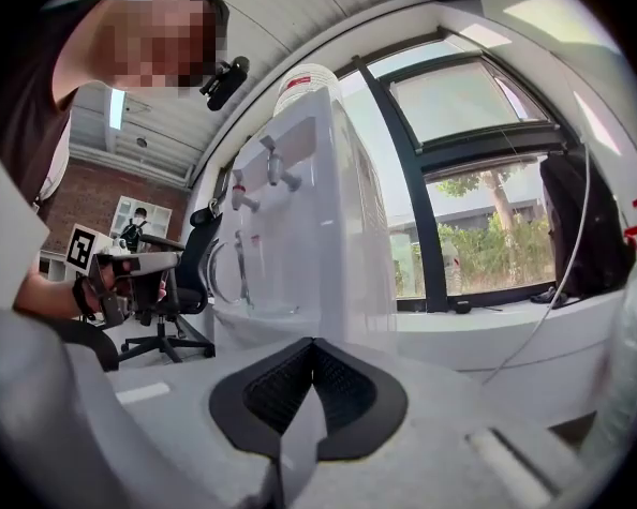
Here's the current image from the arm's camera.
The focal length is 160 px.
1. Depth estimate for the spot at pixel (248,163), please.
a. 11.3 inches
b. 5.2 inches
a. 11.3 inches
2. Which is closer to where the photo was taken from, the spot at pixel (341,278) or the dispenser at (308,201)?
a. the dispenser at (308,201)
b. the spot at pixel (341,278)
b. the spot at pixel (341,278)
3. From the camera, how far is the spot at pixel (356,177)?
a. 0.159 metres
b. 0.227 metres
b. 0.227 metres
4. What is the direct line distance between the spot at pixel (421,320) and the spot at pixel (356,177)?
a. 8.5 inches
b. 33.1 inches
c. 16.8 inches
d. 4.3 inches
c. 16.8 inches
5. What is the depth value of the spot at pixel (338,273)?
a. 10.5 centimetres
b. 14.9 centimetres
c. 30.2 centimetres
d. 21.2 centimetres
b. 14.9 centimetres
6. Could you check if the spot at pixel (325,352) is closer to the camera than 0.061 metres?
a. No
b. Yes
a. No
